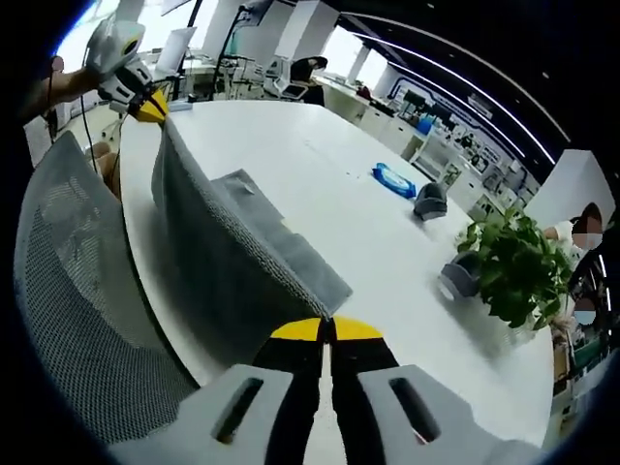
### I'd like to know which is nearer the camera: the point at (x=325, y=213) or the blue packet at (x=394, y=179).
the point at (x=325, y=213)

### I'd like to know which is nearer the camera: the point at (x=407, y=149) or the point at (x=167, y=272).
the point at (x=167, y=272)

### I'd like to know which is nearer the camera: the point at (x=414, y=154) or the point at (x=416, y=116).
the point at (x=414, y=154)

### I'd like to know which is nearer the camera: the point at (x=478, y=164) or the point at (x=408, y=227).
the point at (x=408, y=227)

